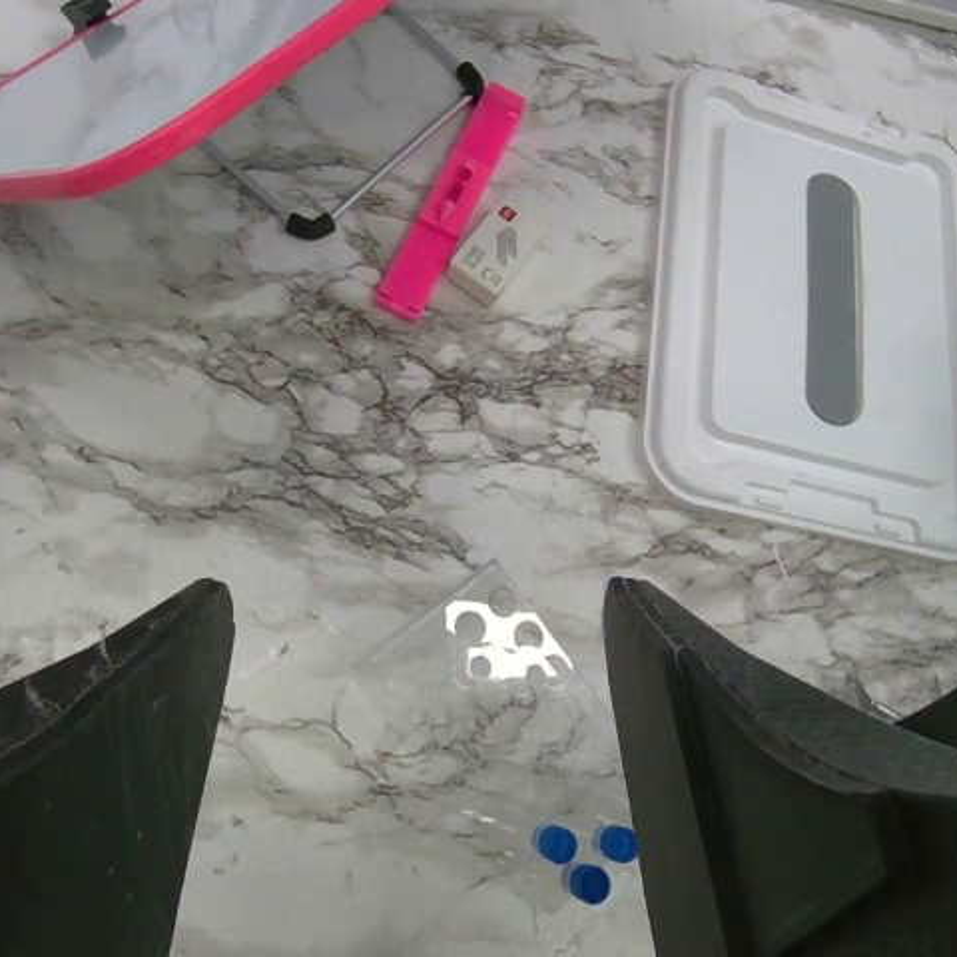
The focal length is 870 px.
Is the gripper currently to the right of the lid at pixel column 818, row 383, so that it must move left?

Nope

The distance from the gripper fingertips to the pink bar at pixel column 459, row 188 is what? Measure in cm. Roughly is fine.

37cm

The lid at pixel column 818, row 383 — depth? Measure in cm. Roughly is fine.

48cm

